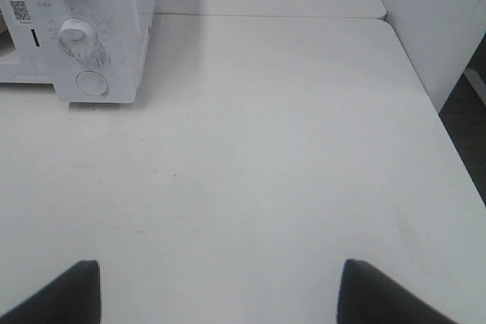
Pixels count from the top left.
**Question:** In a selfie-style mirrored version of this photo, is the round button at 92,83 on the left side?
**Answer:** no

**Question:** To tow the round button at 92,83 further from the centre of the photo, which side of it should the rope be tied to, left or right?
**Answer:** left

